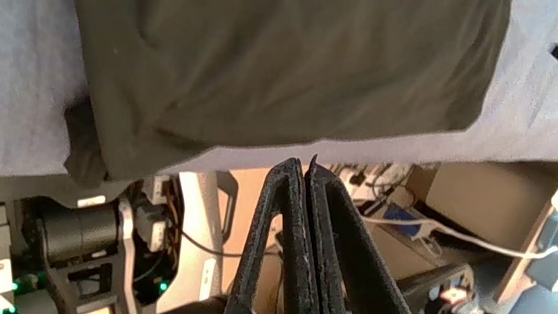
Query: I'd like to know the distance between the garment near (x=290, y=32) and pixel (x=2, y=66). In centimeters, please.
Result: Around 17.1 cm, point to point.
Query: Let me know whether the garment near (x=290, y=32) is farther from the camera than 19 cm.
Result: yep
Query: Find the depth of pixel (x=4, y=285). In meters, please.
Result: It's roughly 0.699 m from the lens.
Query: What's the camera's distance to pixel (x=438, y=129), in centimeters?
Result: Depth: 53.2 cm.
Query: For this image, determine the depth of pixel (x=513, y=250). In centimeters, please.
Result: The depth is 141.9 cm.
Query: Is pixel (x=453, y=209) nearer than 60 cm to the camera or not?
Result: nope
